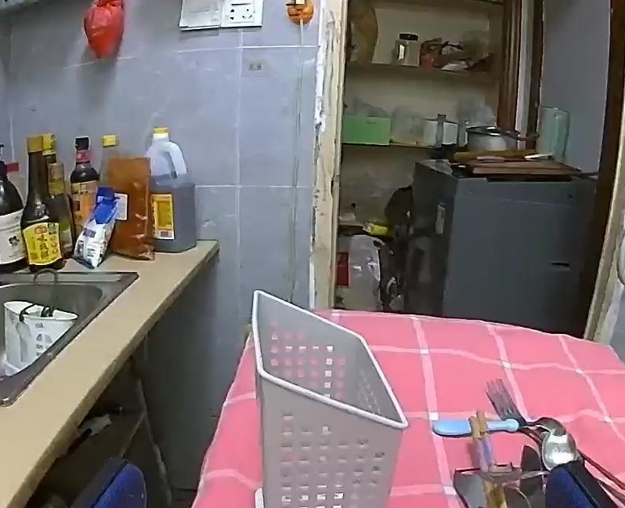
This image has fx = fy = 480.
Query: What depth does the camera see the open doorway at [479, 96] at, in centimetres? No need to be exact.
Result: 220 centimetres.
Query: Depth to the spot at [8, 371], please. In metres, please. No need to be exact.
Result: 0.75 metres.
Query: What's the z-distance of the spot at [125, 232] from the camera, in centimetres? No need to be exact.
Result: 91 centimetres.
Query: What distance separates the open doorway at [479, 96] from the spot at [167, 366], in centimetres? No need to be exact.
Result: 191 centimetres.
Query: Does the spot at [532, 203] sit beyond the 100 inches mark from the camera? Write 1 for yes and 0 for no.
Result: 0
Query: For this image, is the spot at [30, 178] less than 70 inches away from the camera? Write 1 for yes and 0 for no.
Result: 1
